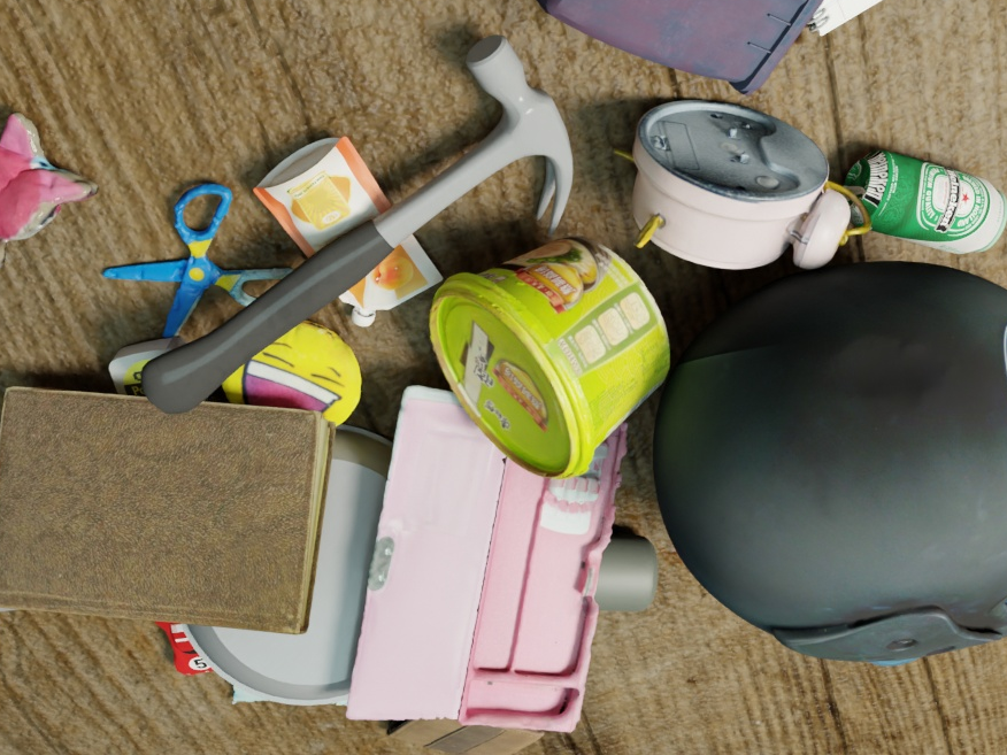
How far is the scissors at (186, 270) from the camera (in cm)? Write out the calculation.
Edge pixels: (105, 277), (223, 185)
Physical size across the line of sight ~ 9.8 cm
Apparent size = sqrt((223 - 105)**2 + (277 - 185)**2) = 150 px
Focal length ~ 1050 px
Depth = focal length * physical size / apparent size = 1050 * 9.8 / 150 = 68.6 cm
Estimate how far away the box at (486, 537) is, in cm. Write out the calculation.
Edge pixels: (452, 393), (395, 720)
Physical size across the line of sight ~ 23.6 cm
Apparent size = sqrt((452 - 395)**2 + (720 - 393)**2) = 332 px
Depth = focal length * physical size / apparent size = 1050 * 23.6 / 332 = 74.6 cm
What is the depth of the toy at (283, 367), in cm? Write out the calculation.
Edge pixels: (224, 380), (355, 409)
Physical size across the line of sight ~ 9.1 cm
Apparent size = sqrt((355 - 224)**2 + (409 - 380)**2) = 134 px
Depth = focal length * physical size / apparent size = 1050 * 9.1 / 134 = 71.3 cm
